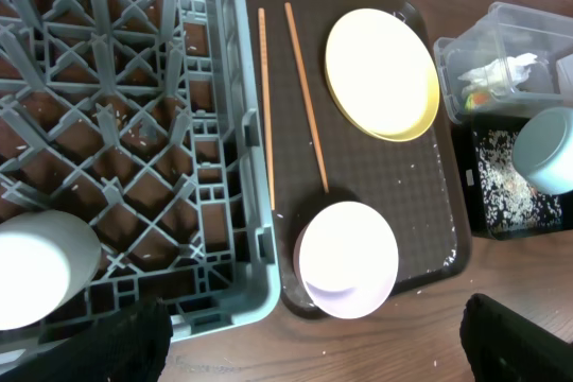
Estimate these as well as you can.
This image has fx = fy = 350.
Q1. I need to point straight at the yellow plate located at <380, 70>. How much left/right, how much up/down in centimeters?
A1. right 9.4 / up 1.3

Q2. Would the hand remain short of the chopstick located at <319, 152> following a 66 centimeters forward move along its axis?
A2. Nope

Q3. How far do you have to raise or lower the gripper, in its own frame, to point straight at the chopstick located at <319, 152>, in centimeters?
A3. down 6.7

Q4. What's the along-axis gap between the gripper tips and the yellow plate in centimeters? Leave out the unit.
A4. 42.7

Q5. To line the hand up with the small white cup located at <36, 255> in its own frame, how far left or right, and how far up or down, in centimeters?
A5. left 16.1 / down 5.0

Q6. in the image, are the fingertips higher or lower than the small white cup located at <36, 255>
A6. Lower

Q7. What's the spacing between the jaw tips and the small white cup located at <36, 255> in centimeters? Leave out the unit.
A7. 19.2

